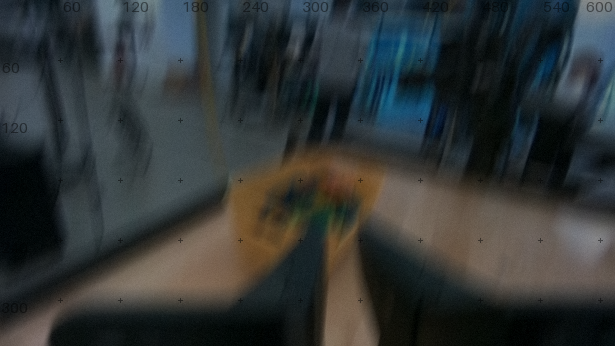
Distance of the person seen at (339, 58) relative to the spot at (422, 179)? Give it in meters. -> 2.53 m
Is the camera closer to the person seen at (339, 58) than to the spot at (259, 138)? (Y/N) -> Y
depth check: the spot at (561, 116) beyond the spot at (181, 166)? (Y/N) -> N
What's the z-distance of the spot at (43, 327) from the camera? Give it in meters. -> 0.25 m
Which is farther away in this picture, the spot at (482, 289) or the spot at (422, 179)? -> the spot at (422, 179)
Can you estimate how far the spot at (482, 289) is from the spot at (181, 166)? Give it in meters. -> 2.92 m
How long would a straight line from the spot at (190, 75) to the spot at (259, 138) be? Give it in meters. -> 3.16 m
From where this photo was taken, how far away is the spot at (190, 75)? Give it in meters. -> 5.95 m
